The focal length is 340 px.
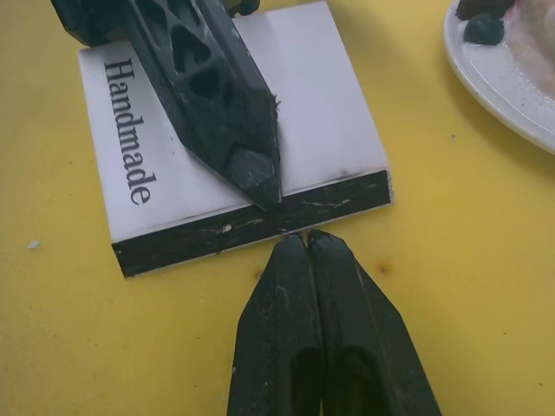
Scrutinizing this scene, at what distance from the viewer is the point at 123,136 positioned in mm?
107

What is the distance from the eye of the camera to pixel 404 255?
0.105 m

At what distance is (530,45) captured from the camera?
0.124m

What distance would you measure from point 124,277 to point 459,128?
0.427ft

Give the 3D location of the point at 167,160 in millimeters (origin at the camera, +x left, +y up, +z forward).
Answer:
(34, 14, 105)

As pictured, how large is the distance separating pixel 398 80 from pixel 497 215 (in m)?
0.067

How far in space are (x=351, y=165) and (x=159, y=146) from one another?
2.38 inches

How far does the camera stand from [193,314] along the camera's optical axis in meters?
0.094

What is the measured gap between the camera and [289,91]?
0.373 ft

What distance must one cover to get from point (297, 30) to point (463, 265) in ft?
0.324

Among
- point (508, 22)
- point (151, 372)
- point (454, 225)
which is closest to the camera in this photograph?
point (151, 372)

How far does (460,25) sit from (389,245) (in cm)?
10.4

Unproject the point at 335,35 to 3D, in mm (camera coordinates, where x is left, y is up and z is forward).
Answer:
(-21, 63, 124)

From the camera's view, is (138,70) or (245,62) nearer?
(245,62)

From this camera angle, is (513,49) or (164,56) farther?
(513,49)

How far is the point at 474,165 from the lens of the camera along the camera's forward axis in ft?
0.404

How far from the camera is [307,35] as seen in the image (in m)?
0.123

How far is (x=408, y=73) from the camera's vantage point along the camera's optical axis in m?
0.145

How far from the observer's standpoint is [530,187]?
0.120 meters

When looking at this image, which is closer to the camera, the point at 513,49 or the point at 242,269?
the point at 242,269

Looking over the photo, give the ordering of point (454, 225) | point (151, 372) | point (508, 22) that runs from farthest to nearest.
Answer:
point (508, 22) > point (454, 225) > point (151, 372)

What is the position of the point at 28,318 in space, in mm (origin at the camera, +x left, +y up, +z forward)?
(68, -30, 91)

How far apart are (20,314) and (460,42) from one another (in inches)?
7.02
